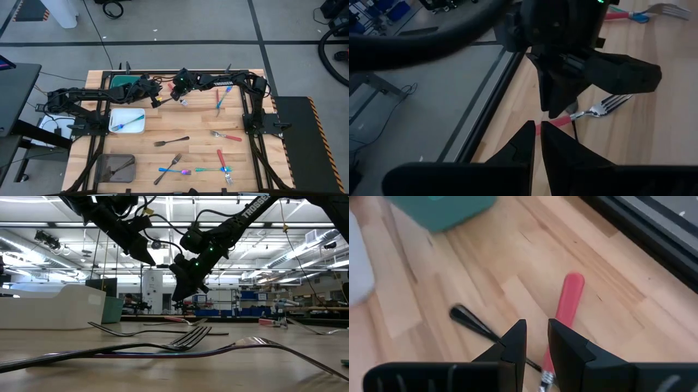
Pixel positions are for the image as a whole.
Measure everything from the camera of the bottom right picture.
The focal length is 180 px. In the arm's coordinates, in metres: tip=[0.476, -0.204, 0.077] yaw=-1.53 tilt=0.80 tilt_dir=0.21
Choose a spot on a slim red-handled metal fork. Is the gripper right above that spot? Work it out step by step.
Slim red-handled metal fork: at (565, 310)
Going straight down, the gripper lands at: (545, 344)
Gap right in the picture ≈ 0.022 m
Gap up in the picture ≈ 0.026 m
Picture right, in the arm's axes = (cos(yaw), sin(yaw)) = (cos(-1.53), sin(-1.53)) = (0.041, -0.999)
Picture up, in the arm's axes = (-sin(yaw), cos(yaw)) = (0.999, 0.041)
Move = gap right × picture right + gap up × picture up = 0.022 × (0.041, -0.999) + 0.026 × (0.999, 0.041) = (0.027, -0.021) m
New position = tip + move = (0.476, -0.204) + (0.027, -0.021) = (0.503, -0.225) m
Distance to move = √(0.027² + (-0.021)²) = 0.034 m
Lined up (within 0.02 m)? 0.034 ≥ 0.02, so no
